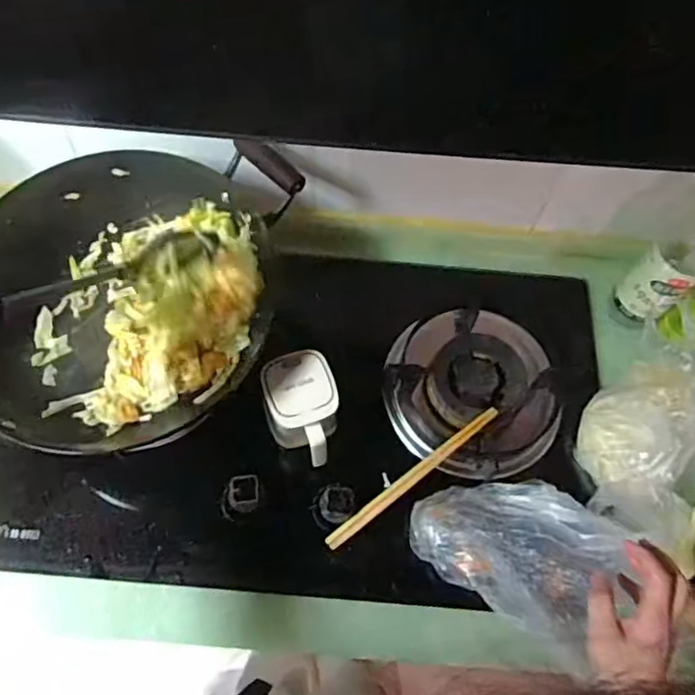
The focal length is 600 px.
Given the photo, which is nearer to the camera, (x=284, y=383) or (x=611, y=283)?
(x=284, y=383)

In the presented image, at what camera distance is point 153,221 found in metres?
0.724

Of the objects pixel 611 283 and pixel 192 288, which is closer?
pixel 192 288

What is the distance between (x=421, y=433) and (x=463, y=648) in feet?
0.788

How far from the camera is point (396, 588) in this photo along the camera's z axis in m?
0.684

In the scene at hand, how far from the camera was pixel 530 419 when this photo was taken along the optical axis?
728mm

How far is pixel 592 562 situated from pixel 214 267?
0.494 metres

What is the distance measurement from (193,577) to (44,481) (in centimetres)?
20.8

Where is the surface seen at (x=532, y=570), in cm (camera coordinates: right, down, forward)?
(19.0, 22.8, 62.0)

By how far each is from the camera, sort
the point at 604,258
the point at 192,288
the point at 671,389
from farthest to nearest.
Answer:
the point at 604,258
the point at 671,389
the point at 192,288

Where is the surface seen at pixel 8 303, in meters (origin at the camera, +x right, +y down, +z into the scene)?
(-0.375, -0.049, 0.660)

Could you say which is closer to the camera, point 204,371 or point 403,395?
point 204,371

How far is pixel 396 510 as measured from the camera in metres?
0.685

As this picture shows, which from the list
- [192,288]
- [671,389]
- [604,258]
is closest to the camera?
[192,288]

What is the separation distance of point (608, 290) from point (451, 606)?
1.518 ft

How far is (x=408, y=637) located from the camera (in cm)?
68.8

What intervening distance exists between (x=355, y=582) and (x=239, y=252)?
0.394 metres

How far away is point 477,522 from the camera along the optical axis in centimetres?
65.2

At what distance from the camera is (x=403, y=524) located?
2.238 feet

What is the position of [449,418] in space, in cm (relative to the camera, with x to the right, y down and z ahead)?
(12.3, 8.5, 72.9)

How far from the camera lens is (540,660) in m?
0.623

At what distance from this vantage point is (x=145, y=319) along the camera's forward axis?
2.087 feet

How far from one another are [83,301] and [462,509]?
0.506 m
